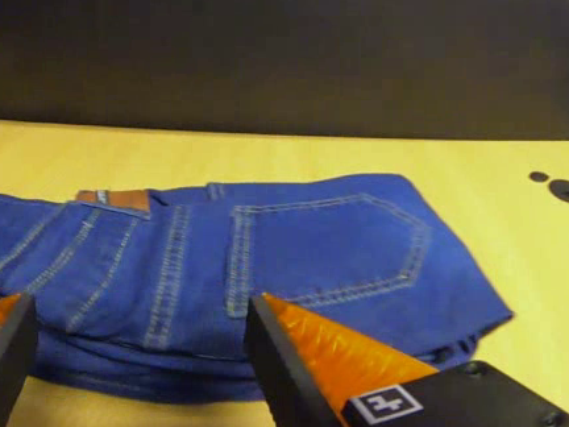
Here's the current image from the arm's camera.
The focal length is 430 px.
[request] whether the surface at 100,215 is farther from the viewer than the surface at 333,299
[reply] Yes.
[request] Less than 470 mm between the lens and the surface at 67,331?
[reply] Yes.
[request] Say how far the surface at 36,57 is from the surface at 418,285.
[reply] About 469 mm.
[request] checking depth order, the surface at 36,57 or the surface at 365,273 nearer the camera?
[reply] The surface at 365,273.
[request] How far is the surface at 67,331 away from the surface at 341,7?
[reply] About 390 mm.
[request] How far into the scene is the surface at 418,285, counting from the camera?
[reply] About 244 mm.
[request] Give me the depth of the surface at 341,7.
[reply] About 374 mm.
